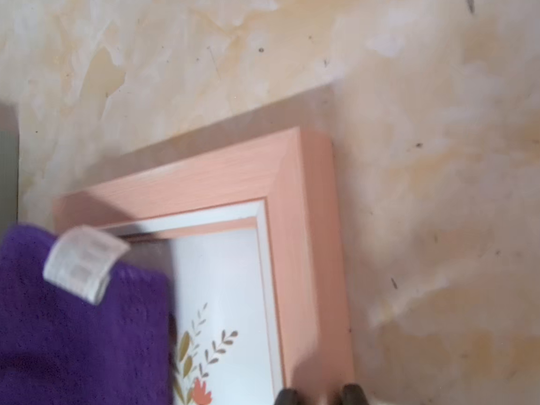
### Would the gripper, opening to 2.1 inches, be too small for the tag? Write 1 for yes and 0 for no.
0

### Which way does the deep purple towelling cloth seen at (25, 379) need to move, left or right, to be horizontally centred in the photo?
right

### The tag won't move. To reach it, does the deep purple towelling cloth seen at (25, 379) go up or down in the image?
up

